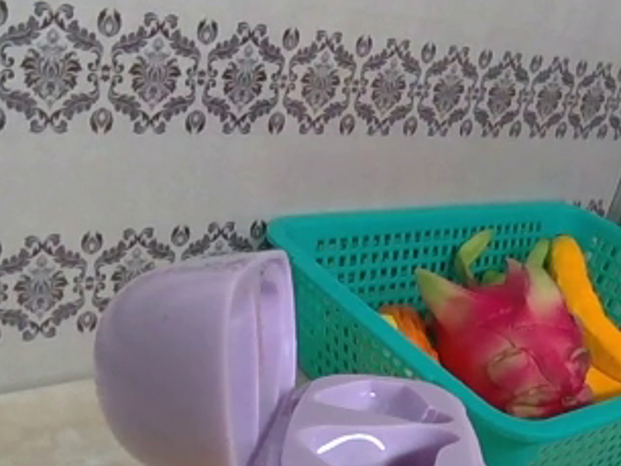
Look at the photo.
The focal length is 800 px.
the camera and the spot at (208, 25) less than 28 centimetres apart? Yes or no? no
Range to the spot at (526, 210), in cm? 70.5 centimetres.
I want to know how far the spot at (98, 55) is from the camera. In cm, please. The spot at (98, 55) sits about 45.8 centimetres away.
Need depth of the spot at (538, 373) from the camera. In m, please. Its depth is about 0.501 metres.
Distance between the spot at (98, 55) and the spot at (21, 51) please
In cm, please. Approximately 4.2 centimetres.
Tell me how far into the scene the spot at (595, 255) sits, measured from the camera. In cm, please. About 71.1 centimetres from the camera.
